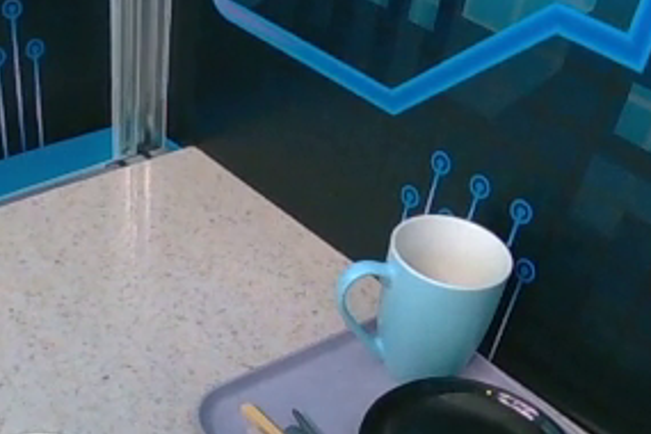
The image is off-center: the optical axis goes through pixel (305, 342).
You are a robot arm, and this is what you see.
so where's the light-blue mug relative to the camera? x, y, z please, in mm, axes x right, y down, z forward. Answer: [100, -51, 631]
